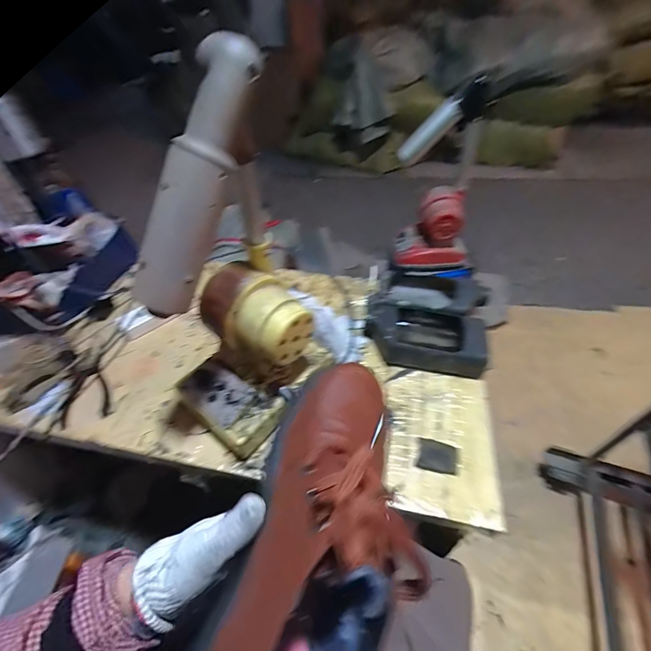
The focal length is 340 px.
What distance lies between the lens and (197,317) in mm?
753

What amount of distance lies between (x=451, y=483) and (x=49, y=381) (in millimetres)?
689

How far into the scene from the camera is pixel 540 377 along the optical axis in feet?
4.287

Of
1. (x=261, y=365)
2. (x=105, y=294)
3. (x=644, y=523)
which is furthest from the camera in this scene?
(x=644, y=523)

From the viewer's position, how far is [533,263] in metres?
1.737

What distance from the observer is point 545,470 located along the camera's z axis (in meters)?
0.958

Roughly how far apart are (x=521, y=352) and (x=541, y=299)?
317 millimetres

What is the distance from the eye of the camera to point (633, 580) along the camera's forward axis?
813 mm

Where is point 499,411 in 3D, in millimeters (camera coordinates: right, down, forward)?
(658, 323, 1300)

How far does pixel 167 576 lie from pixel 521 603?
2.945ft

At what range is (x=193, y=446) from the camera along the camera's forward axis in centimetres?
54.4

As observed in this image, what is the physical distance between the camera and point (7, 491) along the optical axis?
830 millimetres

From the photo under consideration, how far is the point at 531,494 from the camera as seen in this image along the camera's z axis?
0.944m

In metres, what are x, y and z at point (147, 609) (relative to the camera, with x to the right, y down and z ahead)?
(-0.131, 0.209, 0.254)

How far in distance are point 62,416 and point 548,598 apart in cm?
108.1

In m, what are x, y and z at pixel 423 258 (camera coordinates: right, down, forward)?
(0.303, -0.207, 1.068)

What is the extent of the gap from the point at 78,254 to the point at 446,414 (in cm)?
84.1

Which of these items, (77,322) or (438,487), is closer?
(438,487)

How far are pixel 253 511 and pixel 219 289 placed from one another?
30.6 cm

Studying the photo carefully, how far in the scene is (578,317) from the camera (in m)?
1.306

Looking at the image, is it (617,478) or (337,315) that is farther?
(617,478)

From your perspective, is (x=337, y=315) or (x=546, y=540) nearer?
(x=337, y=315)

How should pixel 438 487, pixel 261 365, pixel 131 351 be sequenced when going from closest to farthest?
pixel 438 487, pixel 261 365, pixel 131 351
